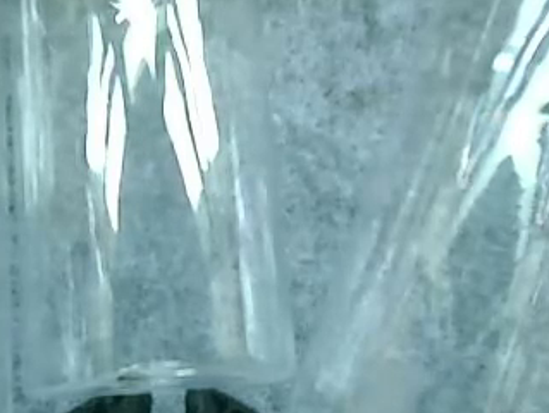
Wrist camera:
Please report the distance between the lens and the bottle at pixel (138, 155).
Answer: It's 14.6 centimetres away.
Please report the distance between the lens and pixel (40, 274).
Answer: It's 14.0 centimetres away.
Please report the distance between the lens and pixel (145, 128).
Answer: It's 14.7 centimetres away.
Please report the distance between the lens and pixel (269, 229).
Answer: It's 14.5 centimetres away.
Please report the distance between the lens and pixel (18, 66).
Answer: It's 14.8 centimetres away.
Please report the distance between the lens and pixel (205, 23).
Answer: It's 15.3 centimetres away.
